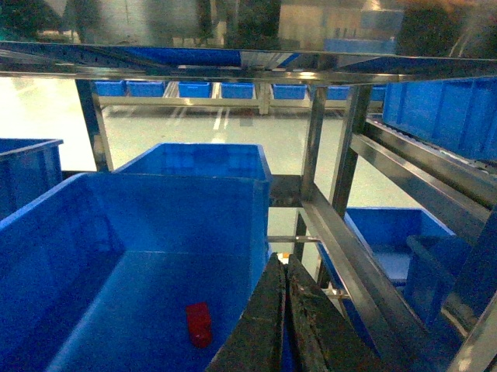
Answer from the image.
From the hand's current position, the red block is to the left.
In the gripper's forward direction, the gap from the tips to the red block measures 213 mm.
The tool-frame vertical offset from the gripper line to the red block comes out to 290 mm down.
